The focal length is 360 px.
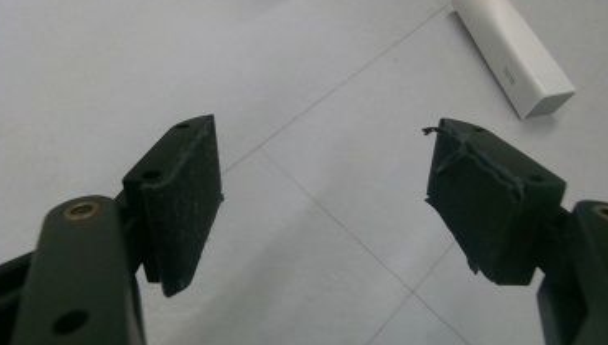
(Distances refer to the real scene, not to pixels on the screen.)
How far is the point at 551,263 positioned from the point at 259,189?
0.11 m

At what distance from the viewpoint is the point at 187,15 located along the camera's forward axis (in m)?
0.21

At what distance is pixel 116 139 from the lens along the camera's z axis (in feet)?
0.55

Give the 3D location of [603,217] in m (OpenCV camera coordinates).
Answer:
(0.060, 0.009, 0.071)

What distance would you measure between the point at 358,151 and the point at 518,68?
9.0 cm

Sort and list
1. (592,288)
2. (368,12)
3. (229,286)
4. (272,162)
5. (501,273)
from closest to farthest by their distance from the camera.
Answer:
(592,288) → (501,273) → (229,286) → (272,162) → (368,12)

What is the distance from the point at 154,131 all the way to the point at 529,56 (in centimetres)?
18.6

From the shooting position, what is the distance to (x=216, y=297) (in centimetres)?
13.4

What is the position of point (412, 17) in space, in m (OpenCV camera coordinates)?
(0.066, -0.094, 0.217)

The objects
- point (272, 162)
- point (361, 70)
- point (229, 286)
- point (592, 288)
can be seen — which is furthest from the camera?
point (361, 70)

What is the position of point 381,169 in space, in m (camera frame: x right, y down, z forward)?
(0.036, -0.002, 0.166)

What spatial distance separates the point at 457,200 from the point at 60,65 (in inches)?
8.20

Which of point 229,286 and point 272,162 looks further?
point 272,162

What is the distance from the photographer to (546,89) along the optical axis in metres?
0.17

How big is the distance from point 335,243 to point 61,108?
151 mm

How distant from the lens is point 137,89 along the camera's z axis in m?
0.18

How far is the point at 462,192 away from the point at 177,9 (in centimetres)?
20.1

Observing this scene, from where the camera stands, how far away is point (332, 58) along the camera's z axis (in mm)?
200

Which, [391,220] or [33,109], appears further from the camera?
[33,109]

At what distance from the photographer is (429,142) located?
0.17 metres

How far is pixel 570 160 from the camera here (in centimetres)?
17.0

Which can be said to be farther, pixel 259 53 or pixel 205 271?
pixel 259 53

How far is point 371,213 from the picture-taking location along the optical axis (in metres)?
0.15
